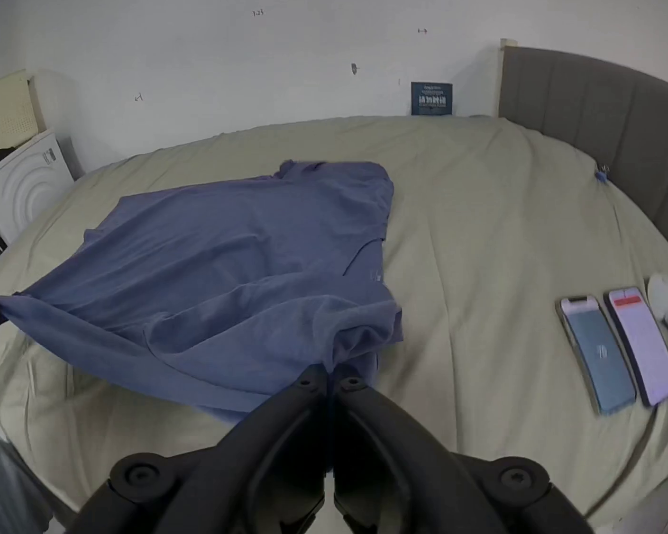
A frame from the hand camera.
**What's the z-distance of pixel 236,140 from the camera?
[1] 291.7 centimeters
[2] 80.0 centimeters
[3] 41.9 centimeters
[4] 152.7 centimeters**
[2]

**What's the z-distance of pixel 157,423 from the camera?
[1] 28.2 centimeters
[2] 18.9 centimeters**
[2]

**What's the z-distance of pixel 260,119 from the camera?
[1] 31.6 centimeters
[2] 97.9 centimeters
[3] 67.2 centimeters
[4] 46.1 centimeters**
[2]

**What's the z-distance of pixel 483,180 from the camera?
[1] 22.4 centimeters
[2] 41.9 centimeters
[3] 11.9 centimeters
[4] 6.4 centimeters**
[2]

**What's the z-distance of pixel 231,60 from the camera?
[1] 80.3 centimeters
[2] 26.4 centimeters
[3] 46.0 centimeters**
[1]

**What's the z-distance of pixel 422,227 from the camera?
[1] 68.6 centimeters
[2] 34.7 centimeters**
[2]

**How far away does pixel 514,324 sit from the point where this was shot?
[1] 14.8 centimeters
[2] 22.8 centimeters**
[2]

